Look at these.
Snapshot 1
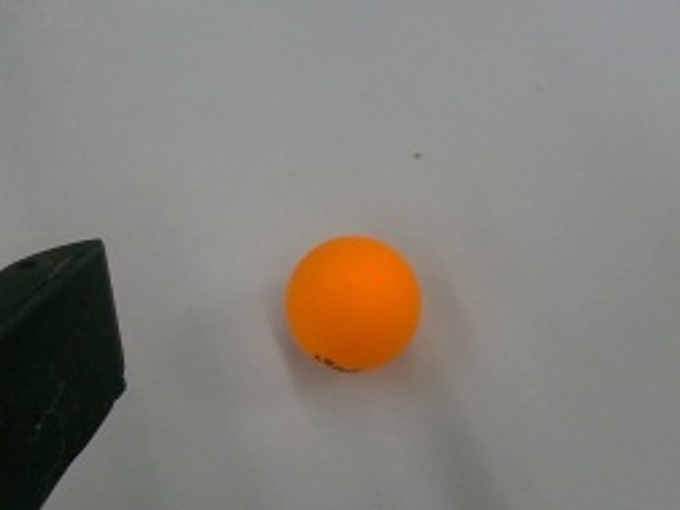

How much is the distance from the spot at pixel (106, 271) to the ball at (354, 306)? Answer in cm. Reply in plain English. Roughly 8.0 centimetres in a straight line.
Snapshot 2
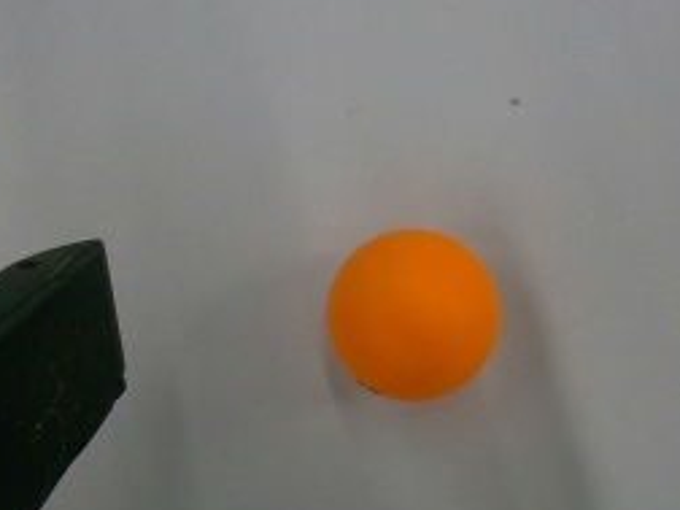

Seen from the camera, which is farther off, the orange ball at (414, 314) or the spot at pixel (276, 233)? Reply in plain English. The spot at pixel (276, 233), it's more distant.
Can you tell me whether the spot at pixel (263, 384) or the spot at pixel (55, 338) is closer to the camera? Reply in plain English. It's the spot at pixel (55, 338).
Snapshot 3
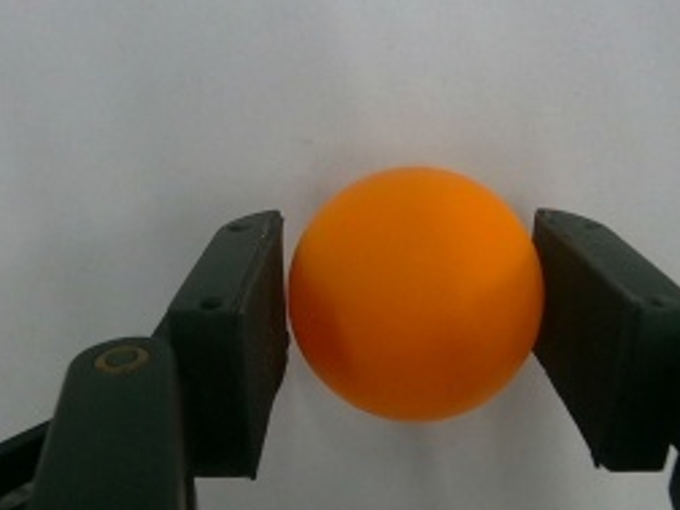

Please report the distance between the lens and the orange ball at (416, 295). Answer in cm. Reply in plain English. About 7.8 centimetres.
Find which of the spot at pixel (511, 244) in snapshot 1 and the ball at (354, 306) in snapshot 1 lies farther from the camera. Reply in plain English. That would be the spot at pixel (511, 244) in snapshot 1.
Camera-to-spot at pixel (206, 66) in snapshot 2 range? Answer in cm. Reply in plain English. The camera is 17.5 centimetres from the spot at pixel (206, 66) in snapshot 2.
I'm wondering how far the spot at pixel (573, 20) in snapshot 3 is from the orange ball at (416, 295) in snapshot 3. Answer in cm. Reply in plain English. Just about 6.5 centimetres.
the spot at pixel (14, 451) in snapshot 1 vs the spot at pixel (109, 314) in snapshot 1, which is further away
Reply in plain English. That would be the spot at pixel (109, 314) in snapshot 1.
